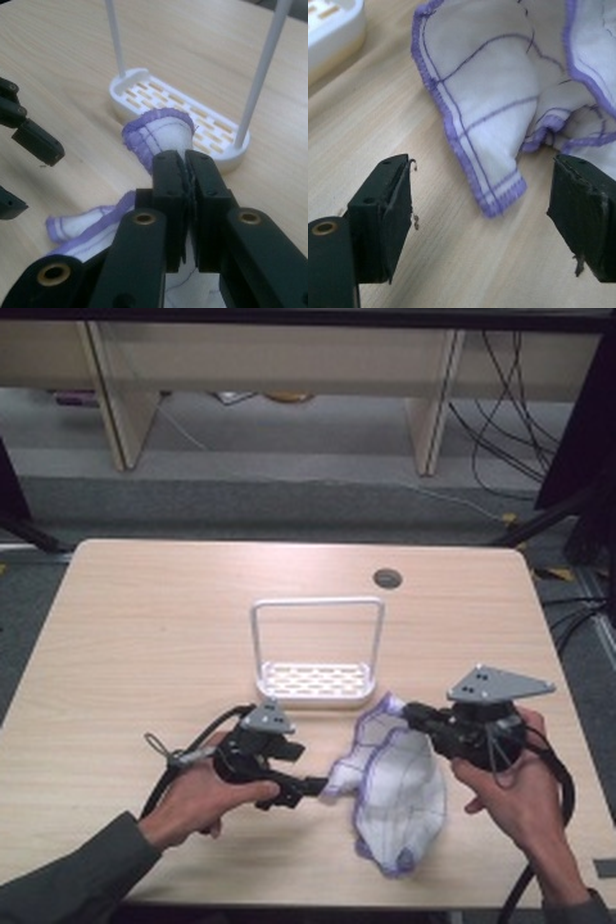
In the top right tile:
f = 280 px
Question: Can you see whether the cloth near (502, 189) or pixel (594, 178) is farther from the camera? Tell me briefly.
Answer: That would be the cloth near (502, 189).

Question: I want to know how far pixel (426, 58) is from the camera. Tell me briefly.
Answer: Looks like 7 inches.

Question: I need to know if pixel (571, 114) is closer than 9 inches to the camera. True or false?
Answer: True.

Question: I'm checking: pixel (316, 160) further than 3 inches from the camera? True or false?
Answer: True.

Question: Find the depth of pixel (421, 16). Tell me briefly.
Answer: The camera is 6 inches from pixel (421, 16).

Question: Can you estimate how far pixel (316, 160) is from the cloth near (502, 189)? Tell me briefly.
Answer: The distance is about 4 inches.

